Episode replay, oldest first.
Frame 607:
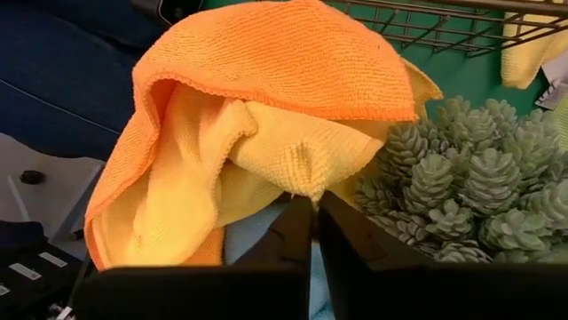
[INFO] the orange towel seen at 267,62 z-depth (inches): 4.5
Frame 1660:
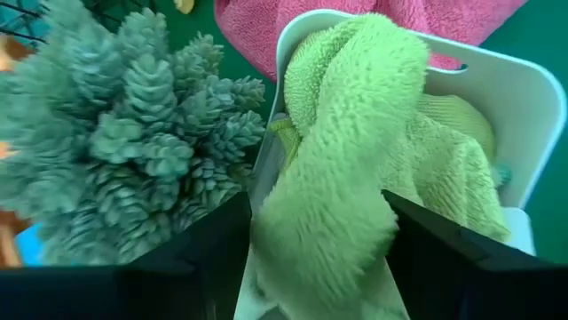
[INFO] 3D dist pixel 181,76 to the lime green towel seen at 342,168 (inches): 3.9
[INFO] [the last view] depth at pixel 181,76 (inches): 5.6
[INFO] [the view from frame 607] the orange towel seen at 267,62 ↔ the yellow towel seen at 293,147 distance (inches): 1.5
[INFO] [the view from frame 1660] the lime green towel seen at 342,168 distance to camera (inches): 3.2
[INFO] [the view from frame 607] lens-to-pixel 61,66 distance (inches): 15.8
